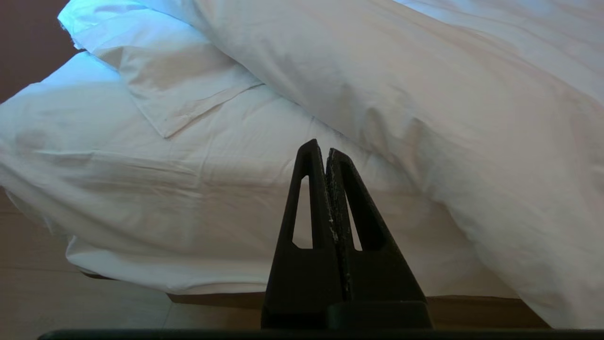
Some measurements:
Prompt: The duvet at (424, 94) — depth? [cm]
Response: 31.6 cm

Prompt: How far does the camera sit from the surface at (410, 225)? [cm]
Response: 42.0 cm

Prompt: Say the depth of the surface at (57, 164). [cm]
Response: 44.9 cm

Prompt: Along the viewing direction, how far away is the surface at (18, 60)? [cm]
Response: 124.5 cm

Prompt: Work out how far the surface at (57, 164) is from the duvet at (424, 94). [cm]
Response: 51.5 cm

